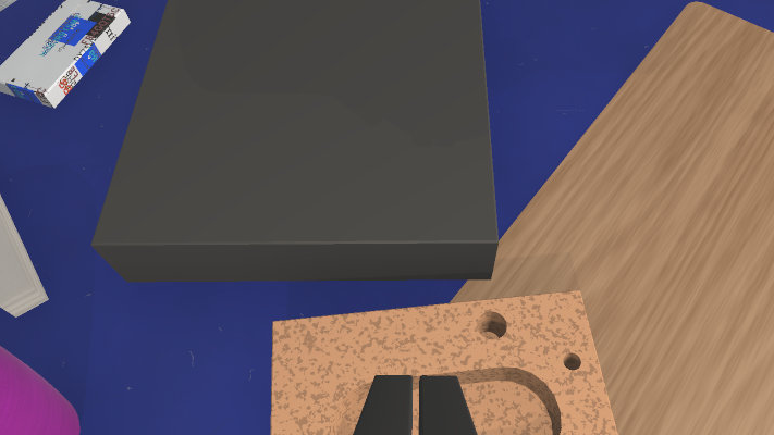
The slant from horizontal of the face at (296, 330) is 0 degrees.
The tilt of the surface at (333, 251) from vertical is 0 degrees.
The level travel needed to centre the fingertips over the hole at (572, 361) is 8.1 centimeters.
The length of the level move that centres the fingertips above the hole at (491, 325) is 7.6 centimeters.
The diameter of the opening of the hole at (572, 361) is 0.7 centimeters.
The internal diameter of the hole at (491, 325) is 1.2 centimeters.
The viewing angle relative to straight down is 32 degrees.
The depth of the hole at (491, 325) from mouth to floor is 2.2 centimeters.
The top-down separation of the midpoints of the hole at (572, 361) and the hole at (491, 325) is 3.5 centimeters.
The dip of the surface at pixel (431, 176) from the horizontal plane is 0 degrees.
